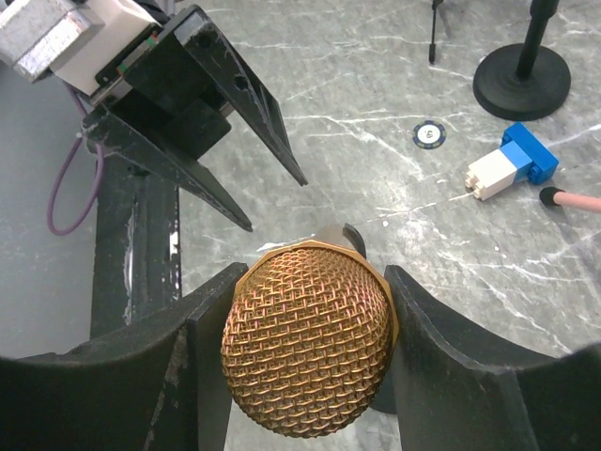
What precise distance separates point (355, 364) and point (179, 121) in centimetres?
23.9

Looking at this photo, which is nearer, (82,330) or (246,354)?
(246,354)

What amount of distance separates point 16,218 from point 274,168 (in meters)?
0.395

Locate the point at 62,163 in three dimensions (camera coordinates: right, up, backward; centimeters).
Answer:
(-35.8, 9.4, -64.0)

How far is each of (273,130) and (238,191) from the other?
24.8 centimetres

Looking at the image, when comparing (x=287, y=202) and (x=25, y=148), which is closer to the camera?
(x=287, y=202)

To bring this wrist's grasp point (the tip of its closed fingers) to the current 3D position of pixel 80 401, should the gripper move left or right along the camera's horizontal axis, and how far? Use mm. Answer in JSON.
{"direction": "left", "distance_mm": 34}

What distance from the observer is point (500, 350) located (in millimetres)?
69

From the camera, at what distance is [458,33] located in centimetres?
53.5

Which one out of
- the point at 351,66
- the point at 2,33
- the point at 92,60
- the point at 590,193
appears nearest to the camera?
the point at 2,33

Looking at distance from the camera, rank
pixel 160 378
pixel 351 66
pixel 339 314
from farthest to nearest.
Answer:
pixel 351 66, pixel 339 314, pixel 160 378

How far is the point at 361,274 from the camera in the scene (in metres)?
0.111

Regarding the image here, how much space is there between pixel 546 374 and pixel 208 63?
0.244m

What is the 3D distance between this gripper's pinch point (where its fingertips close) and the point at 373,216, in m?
0.329

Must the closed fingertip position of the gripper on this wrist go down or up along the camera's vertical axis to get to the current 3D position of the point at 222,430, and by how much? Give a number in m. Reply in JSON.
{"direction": "down", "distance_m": 0.040}

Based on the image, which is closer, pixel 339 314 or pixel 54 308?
pixel 339 314

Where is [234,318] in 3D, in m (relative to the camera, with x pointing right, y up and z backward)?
(-0.017, -0.024, -0.106)

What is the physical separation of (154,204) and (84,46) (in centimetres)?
36.0

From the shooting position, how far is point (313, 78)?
575 millimetres

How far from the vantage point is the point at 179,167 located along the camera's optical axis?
0.894 feet

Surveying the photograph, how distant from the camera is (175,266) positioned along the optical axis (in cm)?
51.6

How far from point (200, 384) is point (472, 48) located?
0.562 metres

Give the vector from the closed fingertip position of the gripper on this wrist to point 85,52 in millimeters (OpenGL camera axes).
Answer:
(-119, 109, -73)

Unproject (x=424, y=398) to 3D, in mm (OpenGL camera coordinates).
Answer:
(26, -36, -84)

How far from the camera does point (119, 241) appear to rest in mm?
552

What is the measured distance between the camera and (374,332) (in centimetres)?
9.9

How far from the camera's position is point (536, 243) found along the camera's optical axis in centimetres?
40.4
